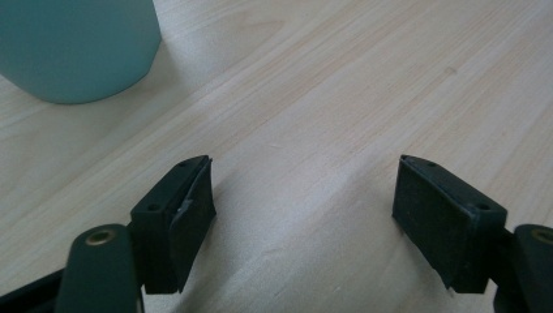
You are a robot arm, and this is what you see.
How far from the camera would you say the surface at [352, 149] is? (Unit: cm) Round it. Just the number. 12
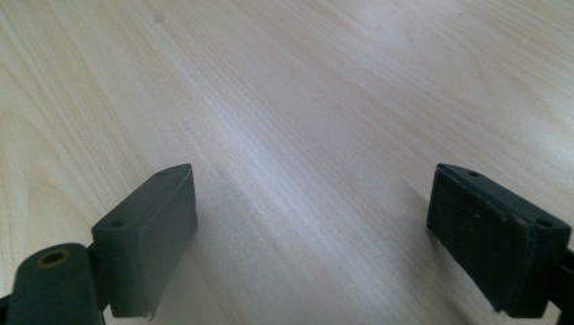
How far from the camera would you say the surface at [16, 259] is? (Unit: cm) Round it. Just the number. 10
